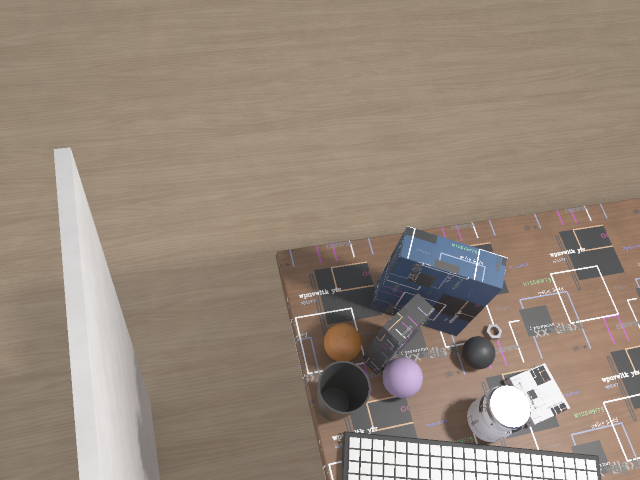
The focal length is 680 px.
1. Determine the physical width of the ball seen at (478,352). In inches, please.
~2.2 inches.
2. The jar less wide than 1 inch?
No.
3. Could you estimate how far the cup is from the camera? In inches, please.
~44.8 inches.
